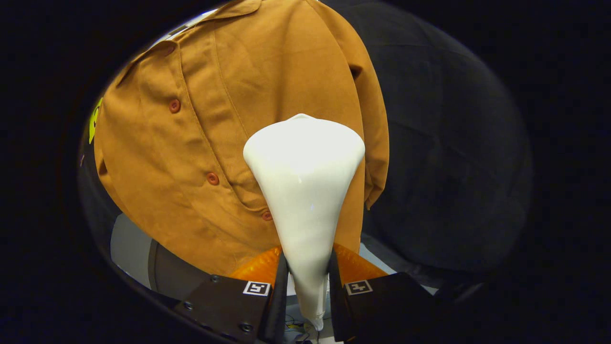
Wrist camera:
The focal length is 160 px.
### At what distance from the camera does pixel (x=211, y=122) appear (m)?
Roughly 0.119 m.

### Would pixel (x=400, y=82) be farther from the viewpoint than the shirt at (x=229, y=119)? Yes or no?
Yes.

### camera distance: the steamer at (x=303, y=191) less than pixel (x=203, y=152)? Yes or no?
Yes.

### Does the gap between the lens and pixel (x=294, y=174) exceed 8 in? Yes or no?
No.

